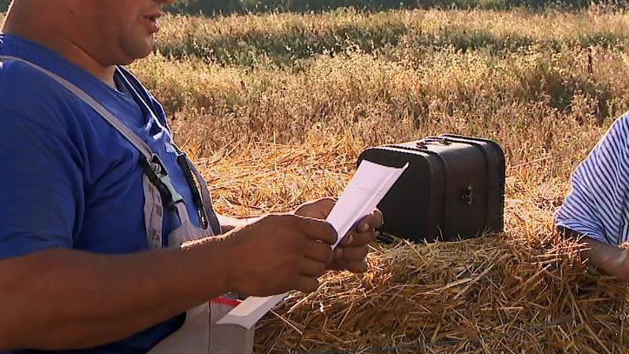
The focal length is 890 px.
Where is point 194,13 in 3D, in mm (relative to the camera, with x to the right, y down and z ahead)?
(-3060, -4194, 22927)

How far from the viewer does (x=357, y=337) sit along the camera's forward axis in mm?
2666

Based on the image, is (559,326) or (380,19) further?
(380,19)

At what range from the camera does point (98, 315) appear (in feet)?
5.96

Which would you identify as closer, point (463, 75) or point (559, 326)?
point (559, 326)

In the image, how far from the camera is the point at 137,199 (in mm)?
2088

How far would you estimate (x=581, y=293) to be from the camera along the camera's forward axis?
2.94 metres

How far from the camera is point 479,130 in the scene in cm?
640

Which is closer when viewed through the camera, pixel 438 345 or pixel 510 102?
pixel 438 345

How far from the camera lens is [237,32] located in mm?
15353

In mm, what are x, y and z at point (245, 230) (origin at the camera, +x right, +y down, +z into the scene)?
(-144, 114, 1923)

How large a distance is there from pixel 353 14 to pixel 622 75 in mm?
9040

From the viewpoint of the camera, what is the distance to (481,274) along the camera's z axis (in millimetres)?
2746

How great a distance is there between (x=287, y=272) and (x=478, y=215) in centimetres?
131

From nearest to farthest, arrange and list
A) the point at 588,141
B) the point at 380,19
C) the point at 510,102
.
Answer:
the point at 588,141 → the point at 510,102 → the point at 380,19

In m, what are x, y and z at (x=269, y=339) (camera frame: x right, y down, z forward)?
(-0.13, 0.48, 2.66)

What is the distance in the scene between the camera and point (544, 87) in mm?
8791

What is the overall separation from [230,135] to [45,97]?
429cm

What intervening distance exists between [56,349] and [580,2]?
78.7 ft

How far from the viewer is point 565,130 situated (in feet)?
21.4

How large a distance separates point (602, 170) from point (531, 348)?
2.15ft

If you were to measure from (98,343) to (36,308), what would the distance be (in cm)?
19

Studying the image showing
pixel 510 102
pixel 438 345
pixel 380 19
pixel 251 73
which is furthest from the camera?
pixel 380 19
